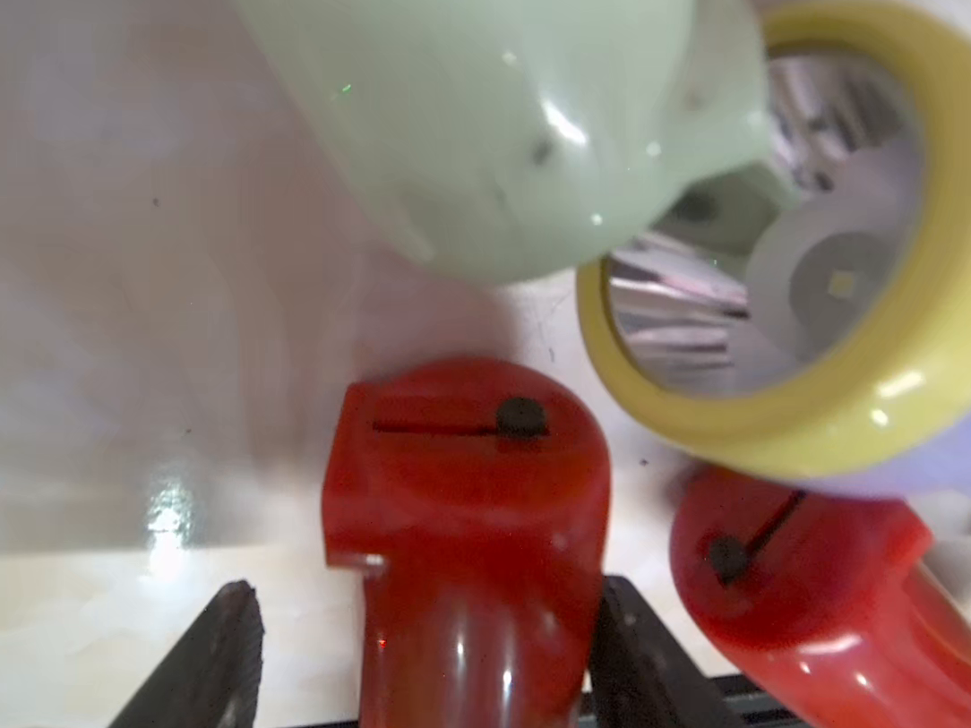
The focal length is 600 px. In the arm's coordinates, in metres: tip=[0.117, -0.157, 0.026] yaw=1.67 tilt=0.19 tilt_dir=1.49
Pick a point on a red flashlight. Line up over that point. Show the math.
Red flashlight: pixel (466, 511)
Spot straight below the gripper: (416, 622)
Gap right in the picture ≈ 0.004 m
Gap up in the picture ≈ 0.036 m
Picture right, in the arm's axes = (cos(yaw), sin(yaw)) = (cos(1.67), sin(1.67)) = (-0.099, 0.995)
Picture up, in the arm's axes = (-sin(yaw), cos(yaw)) = (-0.995, -0.099)
Move = gap right × picture right + gap up × picture up = 0.004 × (-0.099, 0.995) + 0.036 × (-0.995, -0.099) = (-0.036, 0.000) m
Target = tip + move = (0.117, -0.157) + (-0.036, 0.000) = (0.081, -0.157) m
Distance to move = √((-0.036)² + 0.000²) = 0.036 m
Lined up already (within 0.02 m)? 0.036 ≥ 0.02, so no
